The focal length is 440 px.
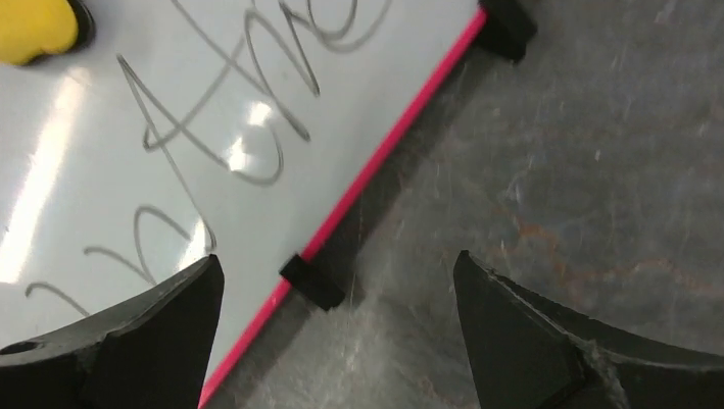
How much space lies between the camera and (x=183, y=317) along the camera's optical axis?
4.22 inches

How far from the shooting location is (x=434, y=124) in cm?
23.5

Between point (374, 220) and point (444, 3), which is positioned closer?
point (444, 3)

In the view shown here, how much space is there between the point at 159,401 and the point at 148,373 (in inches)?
0.41

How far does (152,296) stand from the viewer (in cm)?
10.2

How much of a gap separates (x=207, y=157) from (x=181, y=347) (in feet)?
0.360

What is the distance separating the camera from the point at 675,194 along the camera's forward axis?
18.8 centimetres

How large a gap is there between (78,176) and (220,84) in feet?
0.247

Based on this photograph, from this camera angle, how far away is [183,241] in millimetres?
202

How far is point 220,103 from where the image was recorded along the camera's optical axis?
0.636 feet

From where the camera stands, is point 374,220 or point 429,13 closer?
point 429,13

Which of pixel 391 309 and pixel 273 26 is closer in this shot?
pixel 273 26

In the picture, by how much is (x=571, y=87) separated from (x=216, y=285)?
0.603ft

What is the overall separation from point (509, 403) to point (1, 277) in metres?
0.218

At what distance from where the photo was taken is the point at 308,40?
0.195 m

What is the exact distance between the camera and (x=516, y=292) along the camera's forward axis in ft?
0.356

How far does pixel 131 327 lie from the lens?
82 millimetres

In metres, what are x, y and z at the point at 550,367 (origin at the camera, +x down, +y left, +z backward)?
(0.030, -0.035, -0.082)

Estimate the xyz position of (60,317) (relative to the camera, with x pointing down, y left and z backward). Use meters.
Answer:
(0.053, 0.142, -0.199)

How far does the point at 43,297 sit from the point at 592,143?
26.3 cm

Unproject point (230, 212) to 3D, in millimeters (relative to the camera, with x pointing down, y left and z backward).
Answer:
(4, 61, -203)
